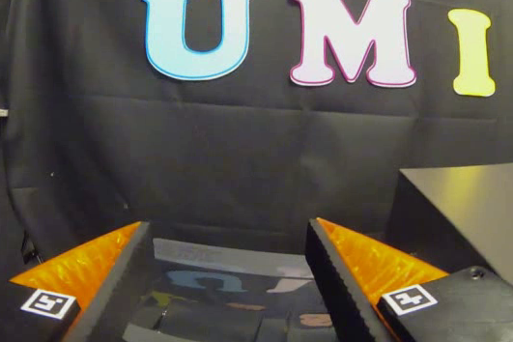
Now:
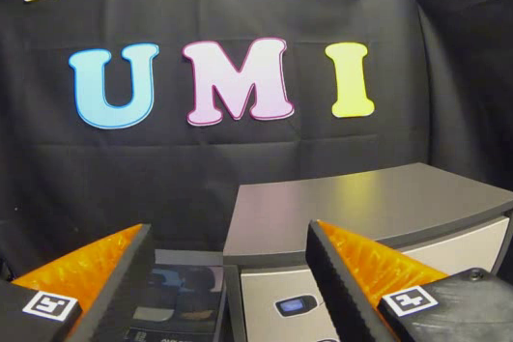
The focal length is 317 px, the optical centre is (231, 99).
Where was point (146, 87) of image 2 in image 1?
[239, 30]
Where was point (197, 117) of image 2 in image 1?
[302, 74]
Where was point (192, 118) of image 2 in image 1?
[296, 74]
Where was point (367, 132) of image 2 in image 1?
[486, 116]
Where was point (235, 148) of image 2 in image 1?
[343, 118]
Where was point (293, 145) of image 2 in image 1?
[410, 121]
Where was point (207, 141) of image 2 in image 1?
[310, 106]
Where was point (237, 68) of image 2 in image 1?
[354, 18]
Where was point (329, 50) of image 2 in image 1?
[452, 15]
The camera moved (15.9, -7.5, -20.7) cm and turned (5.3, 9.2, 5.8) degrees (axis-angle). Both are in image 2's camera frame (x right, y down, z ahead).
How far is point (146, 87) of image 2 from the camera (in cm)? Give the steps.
Match in image 1: (239, 30)
Lens distortion: too large to triangulate
Depth ≈ 103.1 cm
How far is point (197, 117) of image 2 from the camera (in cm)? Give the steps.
Match in image 1: (302, 74)
Lens distortion: small
Without the rotation = (302, 74) rotated by (-5.3, -9.2, -5.8) degrees = (249, 99)
Disparity in x = 249 - 197 = 52 px
Pixels from centre = 249 - 231 = 18 px
Depth = (focal length · move right - pixels from centre · move ahead) / disparity = (317 · 15.9 - 18 · (-20.7)) / 52 = (5040.3 - (-372.6)) / 52 = 5412.9 / 52 = 104.1 cm
